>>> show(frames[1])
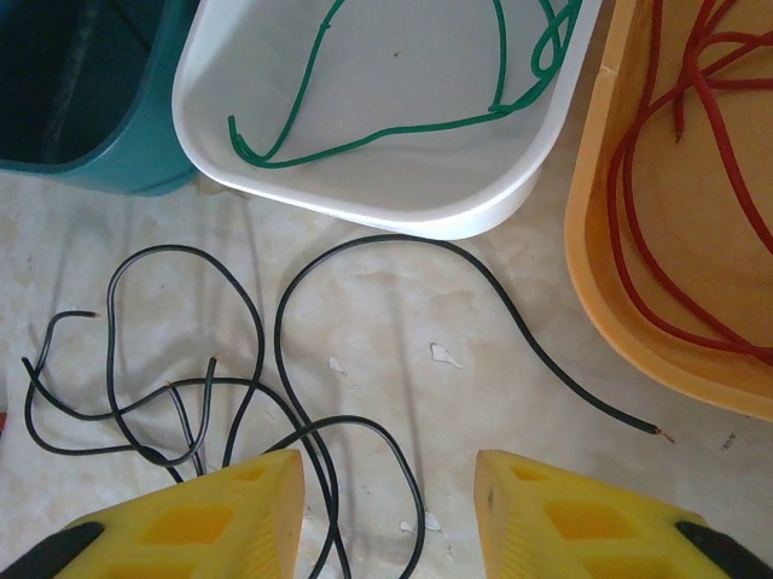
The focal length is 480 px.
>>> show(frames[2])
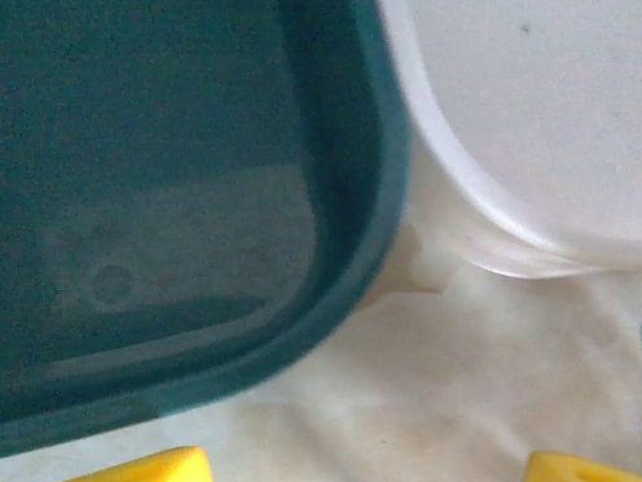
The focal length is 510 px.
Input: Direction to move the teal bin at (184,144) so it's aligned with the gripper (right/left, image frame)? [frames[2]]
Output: Right.
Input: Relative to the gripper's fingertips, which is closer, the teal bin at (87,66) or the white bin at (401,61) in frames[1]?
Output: The white bin.
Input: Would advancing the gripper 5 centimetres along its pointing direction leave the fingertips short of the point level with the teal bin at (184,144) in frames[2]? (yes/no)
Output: Yes.
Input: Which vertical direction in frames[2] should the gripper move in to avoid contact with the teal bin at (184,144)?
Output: Down.
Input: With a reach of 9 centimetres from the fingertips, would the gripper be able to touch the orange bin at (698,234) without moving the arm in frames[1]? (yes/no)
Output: No.
